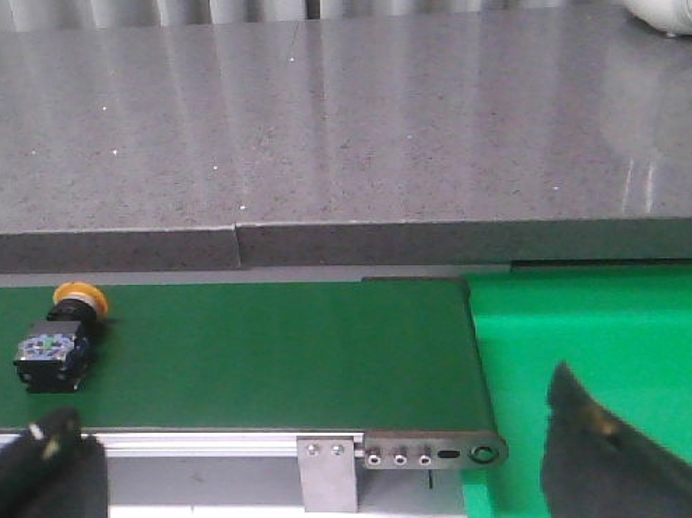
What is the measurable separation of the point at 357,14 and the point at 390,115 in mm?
444

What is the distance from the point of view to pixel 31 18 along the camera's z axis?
1099mm

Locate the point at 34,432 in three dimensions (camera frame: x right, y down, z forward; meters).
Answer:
(-0.045, 0.025, 0.098)

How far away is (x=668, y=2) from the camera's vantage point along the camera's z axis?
2.793ft

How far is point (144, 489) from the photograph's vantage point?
454 millimetres

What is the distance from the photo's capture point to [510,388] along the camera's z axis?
0.52m

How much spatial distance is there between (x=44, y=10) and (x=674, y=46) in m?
0.92

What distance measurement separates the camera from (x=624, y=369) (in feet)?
1.76

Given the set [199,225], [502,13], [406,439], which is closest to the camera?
[406,439]

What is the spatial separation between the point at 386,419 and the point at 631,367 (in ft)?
0.76

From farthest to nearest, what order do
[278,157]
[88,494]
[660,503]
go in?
[278,157] → [88,494] → [660,503]

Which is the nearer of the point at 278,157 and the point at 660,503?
the point at 660,503

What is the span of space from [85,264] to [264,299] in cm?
17.5

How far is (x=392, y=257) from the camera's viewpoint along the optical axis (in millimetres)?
565

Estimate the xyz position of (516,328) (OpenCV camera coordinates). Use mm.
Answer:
(140, 58, 578)

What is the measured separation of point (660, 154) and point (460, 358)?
0.31 metres

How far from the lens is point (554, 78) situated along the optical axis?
80.2 centimetres

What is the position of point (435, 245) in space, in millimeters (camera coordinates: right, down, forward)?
(71, -11, 557)

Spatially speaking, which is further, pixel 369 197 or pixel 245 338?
pixel 369 197

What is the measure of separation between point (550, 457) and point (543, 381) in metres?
0.43

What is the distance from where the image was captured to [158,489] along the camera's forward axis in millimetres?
454

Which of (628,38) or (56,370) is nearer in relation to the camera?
(56,370)

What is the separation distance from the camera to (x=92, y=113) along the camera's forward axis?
2.562 feet
